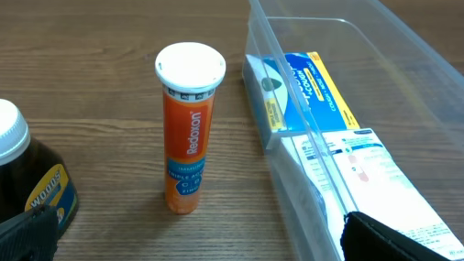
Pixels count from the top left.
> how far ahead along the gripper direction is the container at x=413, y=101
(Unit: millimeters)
Approx. 175 millimeters.
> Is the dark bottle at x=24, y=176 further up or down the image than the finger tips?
In the image, the dark bottle at x=24, y=176 appears further up.
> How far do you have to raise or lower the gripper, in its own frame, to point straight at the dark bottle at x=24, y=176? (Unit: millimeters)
Go 26 millimeters down.
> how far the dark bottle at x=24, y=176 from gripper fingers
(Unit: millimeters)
113 millimeters away.
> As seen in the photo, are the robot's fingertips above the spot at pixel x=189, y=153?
No.
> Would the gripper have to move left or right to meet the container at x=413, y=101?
Should be right.
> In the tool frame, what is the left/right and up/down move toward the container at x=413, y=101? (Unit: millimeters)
Move the gripper 194 millimeters right and 32 millimeters down.
